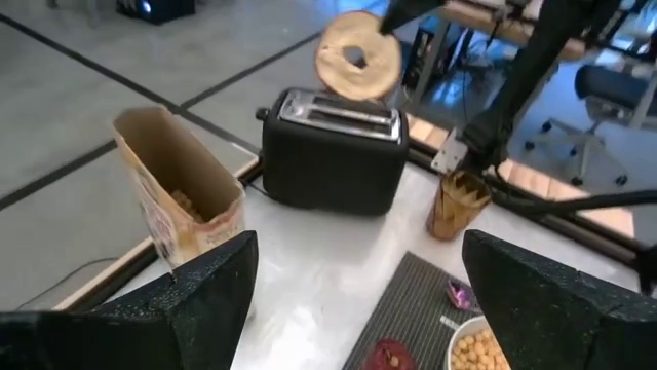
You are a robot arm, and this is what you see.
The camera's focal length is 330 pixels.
Robot self-check: advance 78 cm in gripper direction; still short of the pale bagel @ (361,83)?
(A) Yes (B) No
B
